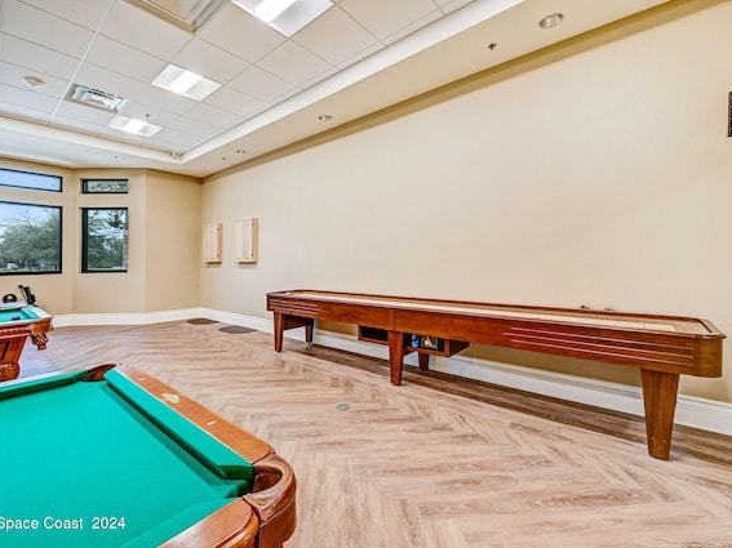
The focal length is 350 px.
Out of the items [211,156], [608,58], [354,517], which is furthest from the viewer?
[211,156]

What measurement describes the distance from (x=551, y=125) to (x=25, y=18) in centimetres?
464

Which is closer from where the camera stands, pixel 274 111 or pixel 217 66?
pixel 217 66

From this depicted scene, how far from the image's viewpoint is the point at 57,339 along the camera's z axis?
533 centimetres

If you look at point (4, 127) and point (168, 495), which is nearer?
point (168, 495)

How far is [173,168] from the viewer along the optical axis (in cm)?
678

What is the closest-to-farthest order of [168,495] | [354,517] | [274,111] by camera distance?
[168,495] → [354,517] → [274,111]

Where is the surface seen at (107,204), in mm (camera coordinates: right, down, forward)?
(-5078, -1372, 6731)

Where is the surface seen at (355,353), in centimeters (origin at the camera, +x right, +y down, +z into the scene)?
(-14, 105, 460)

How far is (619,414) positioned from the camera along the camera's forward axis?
2.84 meters

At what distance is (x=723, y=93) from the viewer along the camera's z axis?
2582 millimetres

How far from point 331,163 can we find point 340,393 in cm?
321

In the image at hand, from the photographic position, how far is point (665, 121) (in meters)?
2.77

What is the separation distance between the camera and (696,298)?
8.76 ft

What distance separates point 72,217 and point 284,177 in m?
4.44

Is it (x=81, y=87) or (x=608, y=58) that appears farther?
(x=81, y=87)

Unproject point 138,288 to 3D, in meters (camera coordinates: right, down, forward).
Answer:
(-4.51, 0.28, 6.81)

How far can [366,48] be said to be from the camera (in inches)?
133

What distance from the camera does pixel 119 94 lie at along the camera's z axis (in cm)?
418

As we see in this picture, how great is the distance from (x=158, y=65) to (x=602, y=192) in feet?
14.6

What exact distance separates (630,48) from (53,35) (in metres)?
4.97

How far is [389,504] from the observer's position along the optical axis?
179 cm

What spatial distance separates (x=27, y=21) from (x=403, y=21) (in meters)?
3.20
